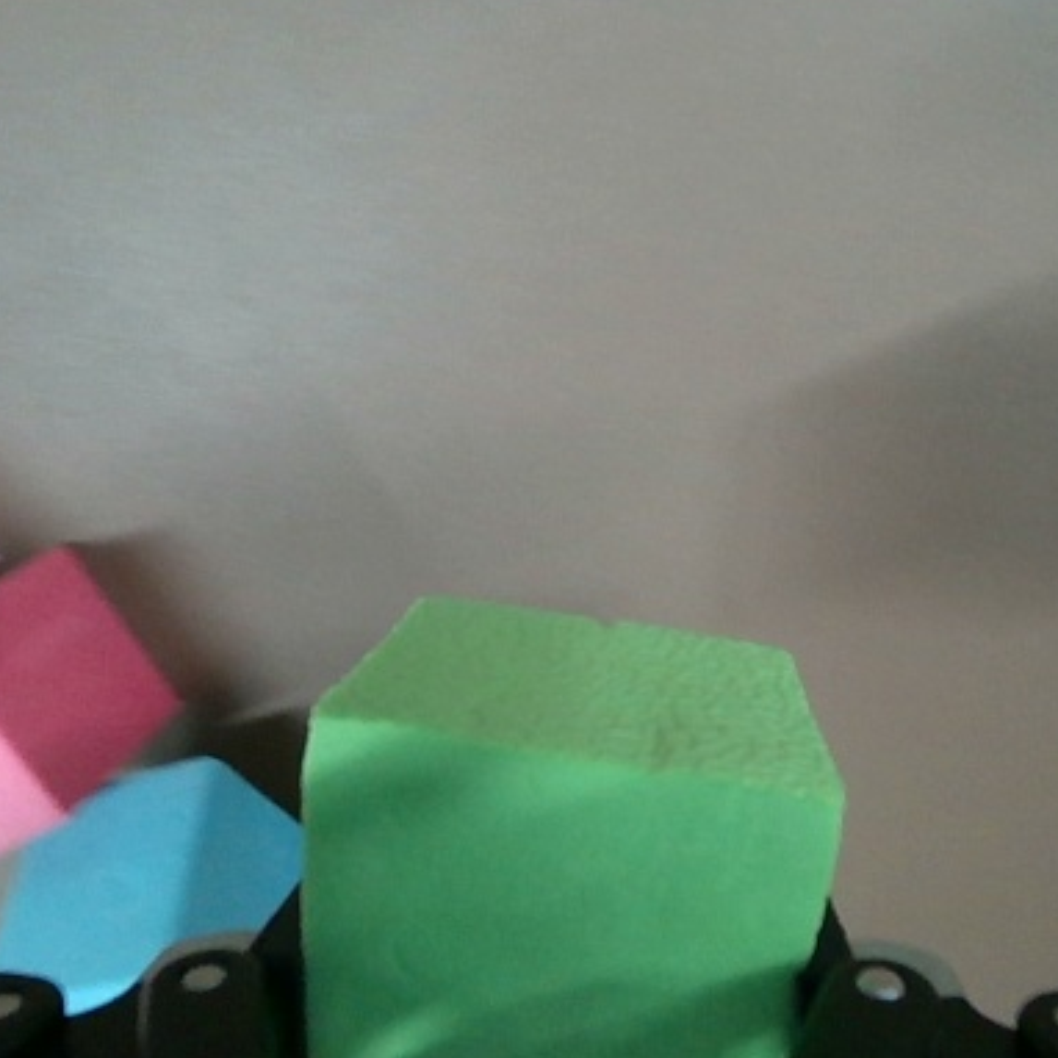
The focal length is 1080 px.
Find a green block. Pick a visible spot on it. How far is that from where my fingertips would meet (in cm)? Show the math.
Where the fingertips would meet: pixel (570, 913), depth ~ 16.4 cm
Green block: pixel (569, 815), depth ~ 11.9 cm
Ahead = object depth - fingertip depth = 11.9 - 16.4 = -4.5 cm
Right of the fingertips ~ 0.3 cm
Down from the fingertips ~ -2.8 cm
Distance = sqrt(ahead**2 + right**2 + down**2) = sqrt((-4.5)**2 + 0.3**2 + (-2.8)**2) = 5.3 cm
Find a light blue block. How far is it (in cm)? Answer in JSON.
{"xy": [175, 854], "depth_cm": 28.6}
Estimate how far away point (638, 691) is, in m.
0.146
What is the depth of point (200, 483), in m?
0.307
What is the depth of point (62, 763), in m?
0.285
